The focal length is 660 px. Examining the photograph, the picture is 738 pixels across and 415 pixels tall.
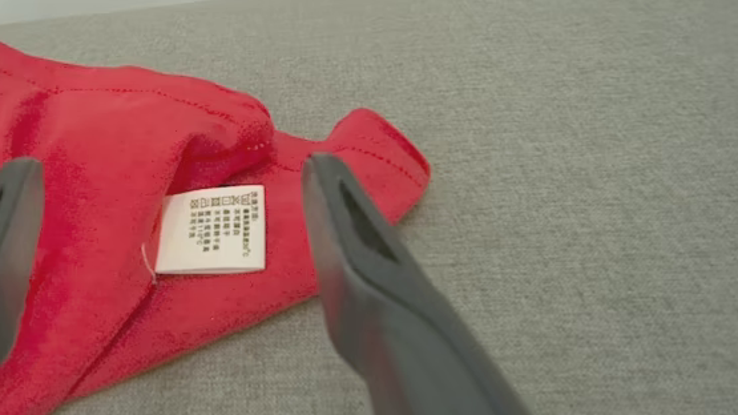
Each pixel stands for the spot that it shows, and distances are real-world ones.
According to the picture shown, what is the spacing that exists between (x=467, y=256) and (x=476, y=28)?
15.6 cm

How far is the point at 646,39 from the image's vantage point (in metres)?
0.320

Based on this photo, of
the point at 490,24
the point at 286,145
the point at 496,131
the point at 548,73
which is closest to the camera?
the point at 286,145

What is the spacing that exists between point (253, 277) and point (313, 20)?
0.203 m

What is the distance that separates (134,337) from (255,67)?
0.166 metres

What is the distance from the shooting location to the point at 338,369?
0.184 m

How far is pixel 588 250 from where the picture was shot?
0.218 m

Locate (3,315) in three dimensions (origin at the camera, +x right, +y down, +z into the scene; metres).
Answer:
(-0.047, 0.015, 0.078)

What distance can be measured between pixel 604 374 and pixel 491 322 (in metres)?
0.029

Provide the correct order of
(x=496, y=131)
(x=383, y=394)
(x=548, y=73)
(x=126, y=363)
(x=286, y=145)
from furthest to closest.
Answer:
1. (x=548, y=73)
2. (x=496, y=131)
3. (x=286, y=145)
4. (x=126, y=363)
5. (x=383, y=394)

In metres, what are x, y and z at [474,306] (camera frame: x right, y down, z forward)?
(0.028, 0.028, 0.201)

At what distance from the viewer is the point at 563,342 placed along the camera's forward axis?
0.633 ft

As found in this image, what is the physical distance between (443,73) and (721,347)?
14.9cm

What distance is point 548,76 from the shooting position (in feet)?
0.961

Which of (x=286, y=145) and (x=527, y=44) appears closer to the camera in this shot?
(x=286, y=145)

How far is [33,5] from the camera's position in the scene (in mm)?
558

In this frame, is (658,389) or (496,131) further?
(496,131)

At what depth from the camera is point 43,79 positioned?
0.742 feet

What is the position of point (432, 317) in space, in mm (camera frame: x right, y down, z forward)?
(7, 13, 86)

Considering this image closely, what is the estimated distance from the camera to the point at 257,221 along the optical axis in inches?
7.57

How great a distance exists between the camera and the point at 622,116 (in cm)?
27.1

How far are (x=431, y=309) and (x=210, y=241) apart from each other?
0.375ft
